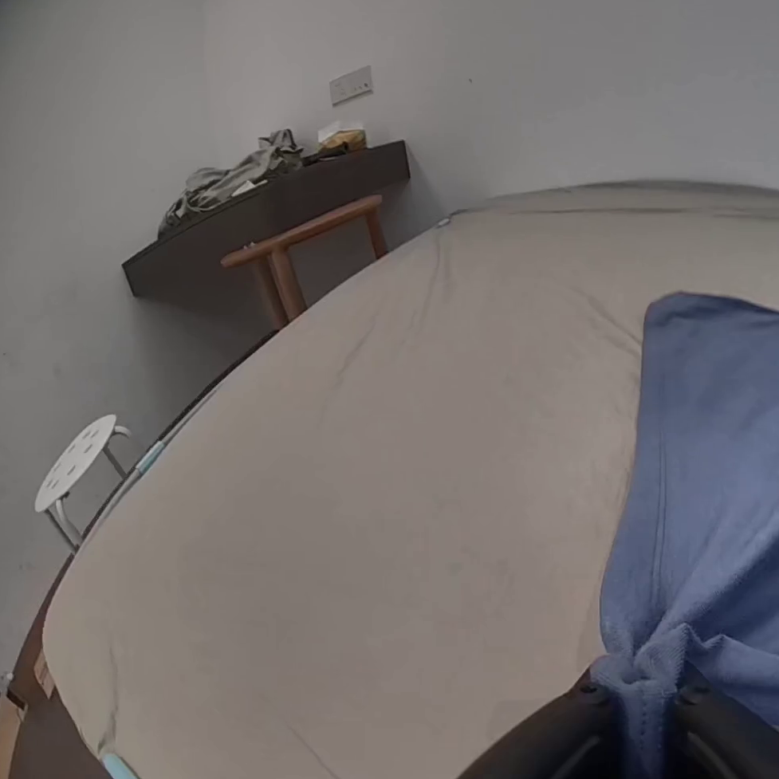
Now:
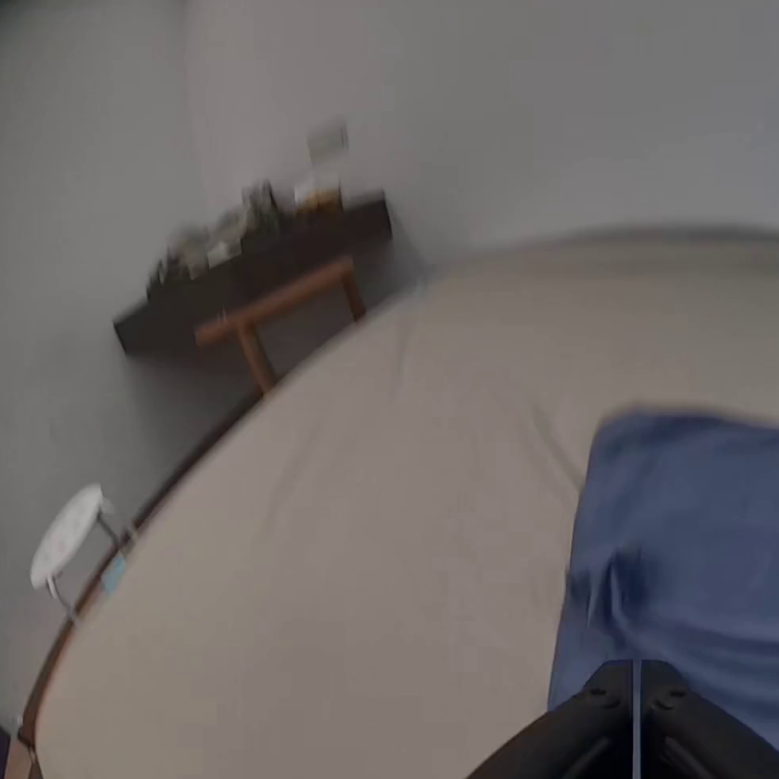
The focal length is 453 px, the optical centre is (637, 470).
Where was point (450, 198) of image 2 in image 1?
[470, 147]
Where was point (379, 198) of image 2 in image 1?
[399, 146]
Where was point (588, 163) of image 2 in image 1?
[606, 119]
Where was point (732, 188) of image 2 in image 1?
[738, 149]
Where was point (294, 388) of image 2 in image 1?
[337, 296]
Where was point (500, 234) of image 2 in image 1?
[517, 181]
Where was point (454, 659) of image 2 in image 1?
[552, 447]
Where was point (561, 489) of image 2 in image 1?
[624, 344]
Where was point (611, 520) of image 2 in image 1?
[671, 361]
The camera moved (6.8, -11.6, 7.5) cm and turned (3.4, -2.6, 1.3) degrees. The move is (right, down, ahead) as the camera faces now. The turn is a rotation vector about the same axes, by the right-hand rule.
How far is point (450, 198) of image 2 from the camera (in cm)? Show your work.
In image 1: (470, 147)
Lens distortion: too large to triangulate
Estimated depth ≈ 110.3 cm
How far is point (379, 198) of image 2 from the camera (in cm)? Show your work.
In image 1: (399, 146)
Lens distortion: too large to triangulate
Estimated depth ≈ 108.7 cm
